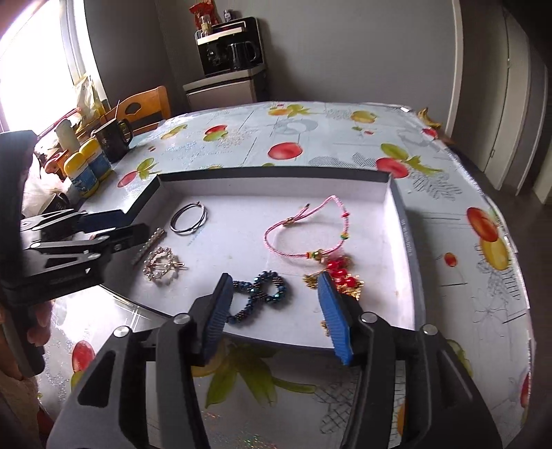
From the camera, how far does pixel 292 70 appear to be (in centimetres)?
106.1

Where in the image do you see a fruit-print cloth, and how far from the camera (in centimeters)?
(345, 138), 33.4 centimeters

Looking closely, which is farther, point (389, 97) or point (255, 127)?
point (389, 97)

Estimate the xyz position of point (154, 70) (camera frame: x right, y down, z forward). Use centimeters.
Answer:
(-80.2, -104.3, 96.7)

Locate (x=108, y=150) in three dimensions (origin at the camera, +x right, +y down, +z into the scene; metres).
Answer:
(-0.467, -0.215, 0.437)

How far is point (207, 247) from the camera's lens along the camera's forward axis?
211 millimetres

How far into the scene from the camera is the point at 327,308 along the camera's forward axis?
9.7 cm

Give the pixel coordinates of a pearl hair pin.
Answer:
(150, 245)

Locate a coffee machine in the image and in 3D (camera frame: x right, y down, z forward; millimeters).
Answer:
(231, 55), at (-246, -995, 925)

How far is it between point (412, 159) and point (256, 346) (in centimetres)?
33.4

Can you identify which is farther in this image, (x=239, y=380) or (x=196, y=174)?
(x=196, y=174)

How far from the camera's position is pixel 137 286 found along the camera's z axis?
7.39 inches

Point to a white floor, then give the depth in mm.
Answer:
[276, 187], 237 mm

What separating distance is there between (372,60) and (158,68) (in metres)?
1.39

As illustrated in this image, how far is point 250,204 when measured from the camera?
244 mm

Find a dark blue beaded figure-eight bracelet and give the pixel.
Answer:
(264,289)

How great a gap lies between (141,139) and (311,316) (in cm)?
70.6

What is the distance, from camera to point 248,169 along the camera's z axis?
23.1 centimetres

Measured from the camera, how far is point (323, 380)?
118 millimetres

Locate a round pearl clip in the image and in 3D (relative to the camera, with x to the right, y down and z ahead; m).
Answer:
[161, 265], at (-0.119, 0.041, 0.202)

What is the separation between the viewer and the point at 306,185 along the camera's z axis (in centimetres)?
22.7

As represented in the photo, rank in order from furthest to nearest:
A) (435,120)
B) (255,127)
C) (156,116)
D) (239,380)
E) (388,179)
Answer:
1. (435,120)
2. (156,116)
3. (255,127)
4. (388,179)
5. (239,380)

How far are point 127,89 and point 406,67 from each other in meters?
1.69
